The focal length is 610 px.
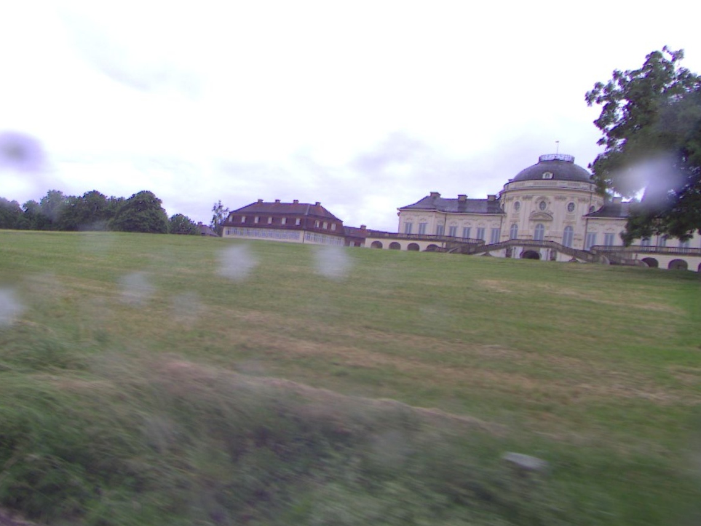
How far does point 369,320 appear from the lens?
12.2 meters

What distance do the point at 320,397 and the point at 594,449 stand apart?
2249mm

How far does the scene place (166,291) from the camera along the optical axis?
1488 cm

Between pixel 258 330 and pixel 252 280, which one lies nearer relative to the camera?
pixel 258 330

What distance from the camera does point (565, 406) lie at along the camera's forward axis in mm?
6966

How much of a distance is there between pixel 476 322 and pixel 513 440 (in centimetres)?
810

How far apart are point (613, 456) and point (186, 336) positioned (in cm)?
591

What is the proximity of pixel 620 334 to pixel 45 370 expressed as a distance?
448 inches

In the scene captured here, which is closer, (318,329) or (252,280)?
(318,329)

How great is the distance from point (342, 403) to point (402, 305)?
10.00 meters

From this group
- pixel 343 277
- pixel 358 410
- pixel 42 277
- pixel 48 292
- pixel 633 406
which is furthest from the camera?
pixel 343 277

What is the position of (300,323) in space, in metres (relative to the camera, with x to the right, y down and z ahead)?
(-0.93, 1.08, 11.15)

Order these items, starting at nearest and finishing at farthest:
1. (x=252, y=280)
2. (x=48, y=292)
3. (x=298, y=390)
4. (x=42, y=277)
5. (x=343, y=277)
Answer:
1. (x=298, y=390)
2. (x=48, y=292)
3. (x=42, y=277)
4. (x=252, y=280)
5. (x=343, y=277)

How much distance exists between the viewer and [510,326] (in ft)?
42.2

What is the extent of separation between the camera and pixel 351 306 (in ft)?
46.6

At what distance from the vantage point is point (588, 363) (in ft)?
31.9

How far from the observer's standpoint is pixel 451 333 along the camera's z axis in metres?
11.4

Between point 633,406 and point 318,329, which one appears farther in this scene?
point 318,329

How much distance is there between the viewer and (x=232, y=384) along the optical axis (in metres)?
4.97

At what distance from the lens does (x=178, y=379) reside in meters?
5.36

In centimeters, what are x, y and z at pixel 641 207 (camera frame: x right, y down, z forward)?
(1566, -286, 3582)

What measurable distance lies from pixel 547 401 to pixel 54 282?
43.6 ft

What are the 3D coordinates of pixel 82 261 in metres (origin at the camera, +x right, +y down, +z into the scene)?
(-10.15, -0.07, 21.95)
